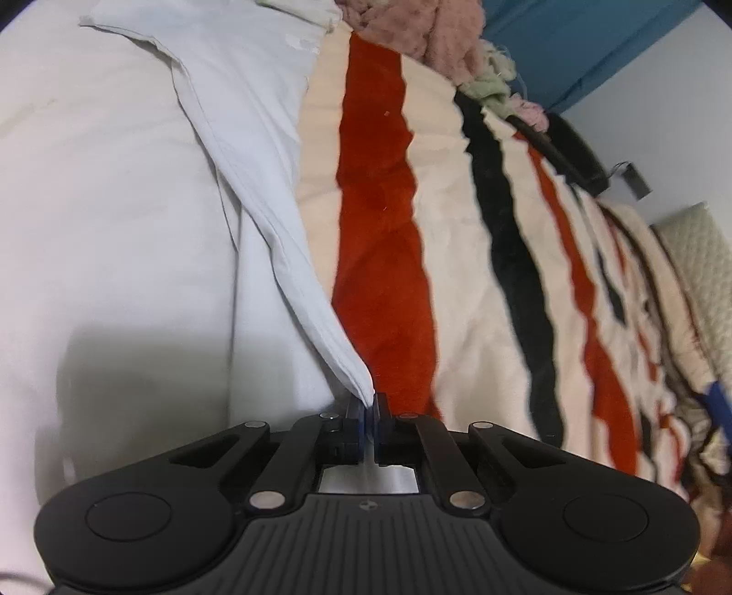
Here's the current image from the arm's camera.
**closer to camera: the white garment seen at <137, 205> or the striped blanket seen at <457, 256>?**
The white garment is nearer.

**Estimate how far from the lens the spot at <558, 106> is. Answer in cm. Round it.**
Depth: 144 cm.

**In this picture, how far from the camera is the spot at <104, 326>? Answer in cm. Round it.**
Approximately 9 cm.

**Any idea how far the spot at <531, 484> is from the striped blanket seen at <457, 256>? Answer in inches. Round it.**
Roughly 10 in in a straight line.

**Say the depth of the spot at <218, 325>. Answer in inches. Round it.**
Approximately 5 in.

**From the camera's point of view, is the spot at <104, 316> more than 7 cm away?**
Yes.

